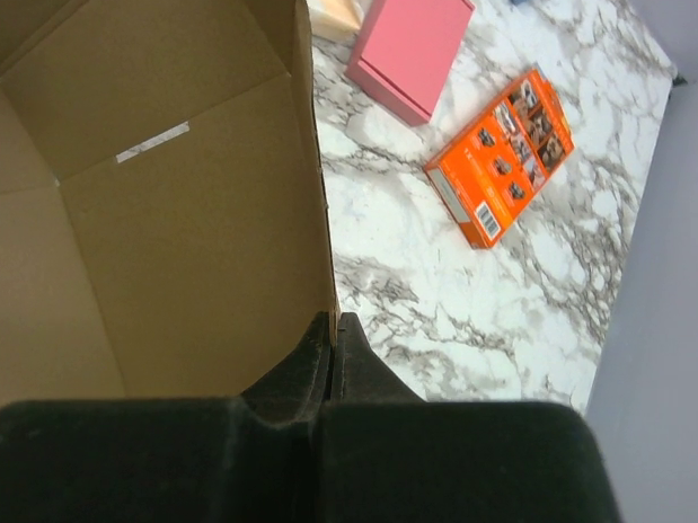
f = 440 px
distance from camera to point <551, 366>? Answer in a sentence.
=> From the lens, point <551, 366> is about 49.8 centimetres away.
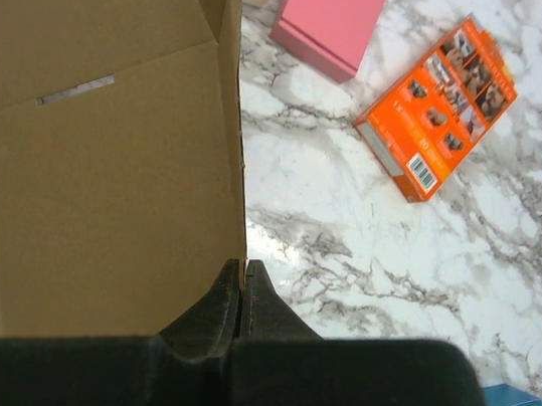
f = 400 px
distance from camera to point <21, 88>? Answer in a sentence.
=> From the lens, point <21, 88> is about 22.3 centimetres away.
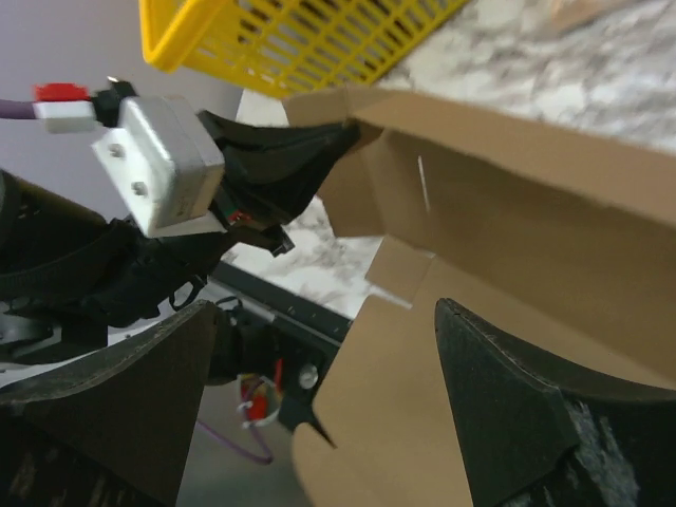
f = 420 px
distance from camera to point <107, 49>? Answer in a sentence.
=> From the lens, point <107, 49> is about 59.1 centimetres away.
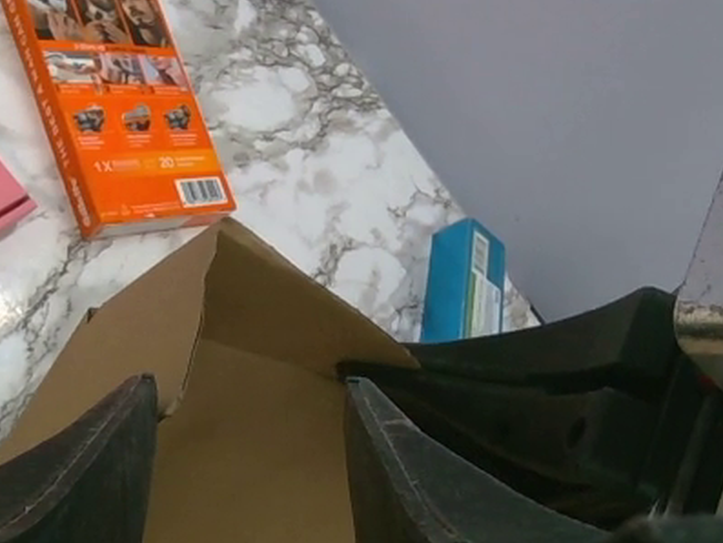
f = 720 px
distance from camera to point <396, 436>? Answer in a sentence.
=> From the lens, point <396, 436> is about 10.7 centimetres away.
